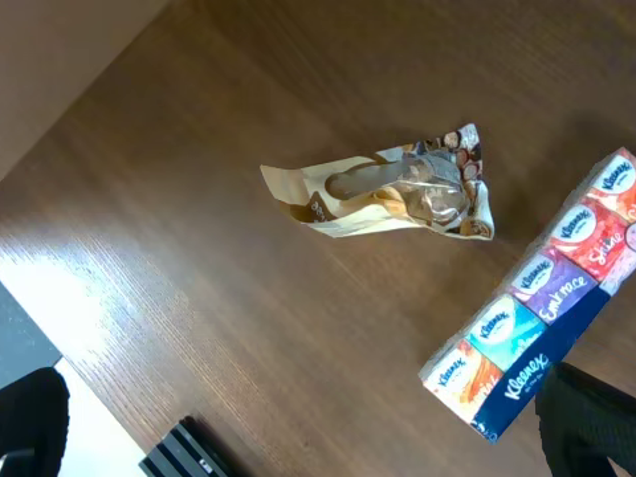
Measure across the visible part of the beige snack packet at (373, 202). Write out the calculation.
Actual span ≈ 17.4 cm
Edge pixels: (296, 218), (482, 181)
Span in the image = √((482 − 296)² + (218 − 181)²) = 190 px
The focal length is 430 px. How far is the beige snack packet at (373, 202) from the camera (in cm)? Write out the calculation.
Depth = focal length × actual span / span in the image = 430 × 17.4 / 190 = 39.4 cm
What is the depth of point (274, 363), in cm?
43.7
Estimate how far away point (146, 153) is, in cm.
48.6
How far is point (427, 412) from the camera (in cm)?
41.2
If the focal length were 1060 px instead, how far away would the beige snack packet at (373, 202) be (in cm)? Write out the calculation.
Depth = focal length × actual span / span in the image = 1060 × 17.4 / 190 = 97.1 cm
